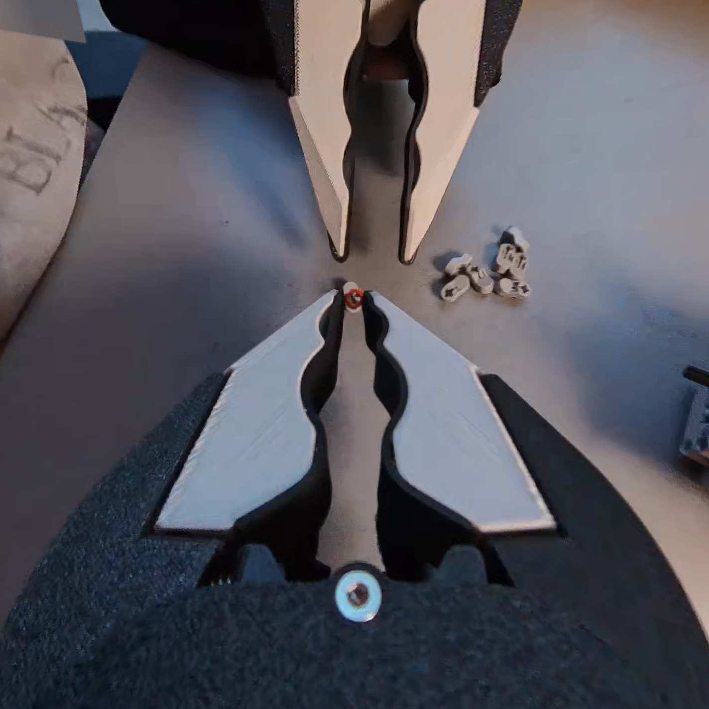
How far into the scene is pixel (127, 274), counting from the camera, in cm? Roughly is fine. Tell me briefly. In camera coordinates, pixel (127, 274) has a depth of 21 centimeters.
Estimate depth: pixel (138, 211). Use cm. Roughly is fine. Tell me briefly. The camera is separated from pixel (138, 211) by 22 centimeters.
Tell me the distance between pixel (13, 270) and pixel (568, 367). Use cm. Roughly is fine. Tell me briefly. Pixel (13, 270) and pixel (568, 367) are 27 centimeters apart.
quick q: pixel (147, 315) under 50 centimeters from the cam? yep
From this vantage point, how far off is pixel (13, 270), in cm? Roughly is fine. Tell me briefly. Pixel (13, 270) sits 20 centimeters from the camera.
